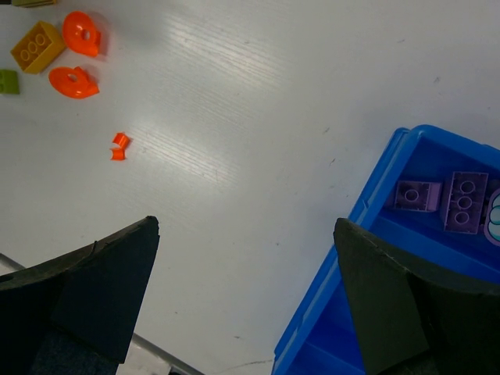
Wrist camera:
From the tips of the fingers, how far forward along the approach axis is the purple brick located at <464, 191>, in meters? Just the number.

0.110

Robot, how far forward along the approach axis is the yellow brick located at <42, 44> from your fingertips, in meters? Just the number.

0.294

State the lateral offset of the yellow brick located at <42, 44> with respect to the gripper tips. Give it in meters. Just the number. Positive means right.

-0.264

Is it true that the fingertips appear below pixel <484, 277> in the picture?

no

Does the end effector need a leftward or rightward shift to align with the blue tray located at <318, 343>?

right

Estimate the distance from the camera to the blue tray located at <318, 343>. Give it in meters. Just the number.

0.344

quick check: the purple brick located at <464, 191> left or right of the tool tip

right

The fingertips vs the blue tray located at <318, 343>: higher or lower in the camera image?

higher

